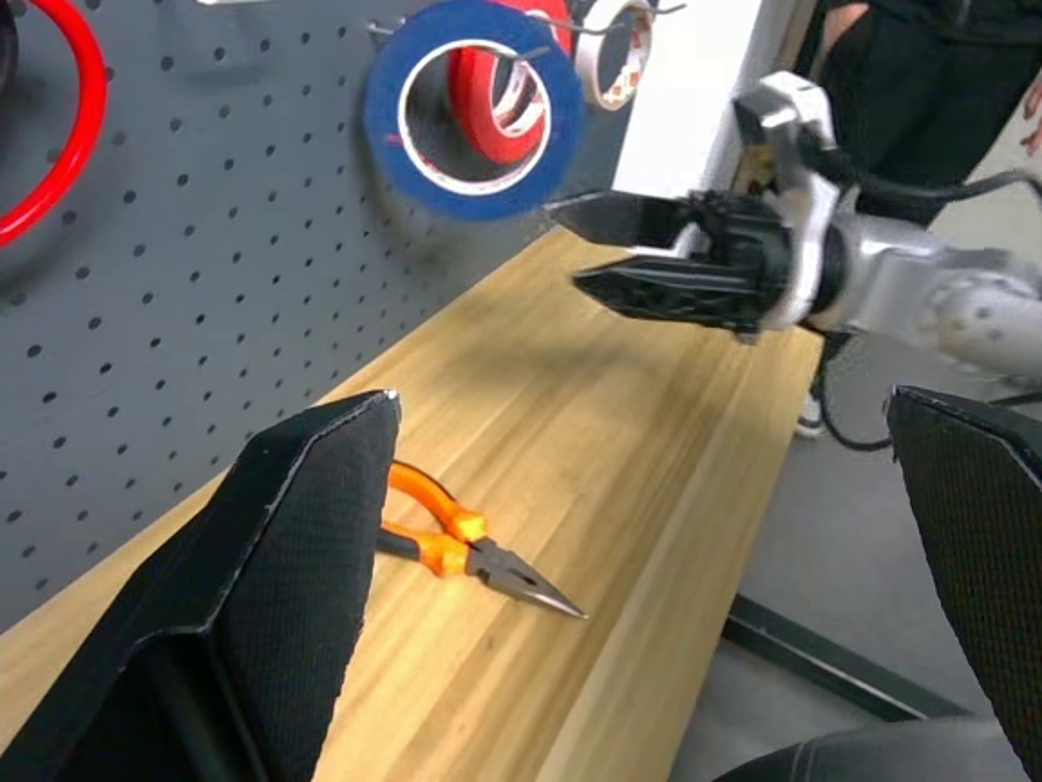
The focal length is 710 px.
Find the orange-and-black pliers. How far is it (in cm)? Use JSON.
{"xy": [456, 551], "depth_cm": 37.2}
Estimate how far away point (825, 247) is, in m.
0.35
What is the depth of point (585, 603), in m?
0.38
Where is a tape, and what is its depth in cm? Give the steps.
Pixel: (447, 26)
Edge pixels: (427, 203), (522, 13)
Apparent size = √((522 − 427)² + (203 − 13)²) = 212 px
Actual size ≈ 11.4 cm
Distance = focal length × actual size / apparent size = 710 × 11.4 / 212 = 38.2 cm
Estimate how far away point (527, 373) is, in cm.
51.2
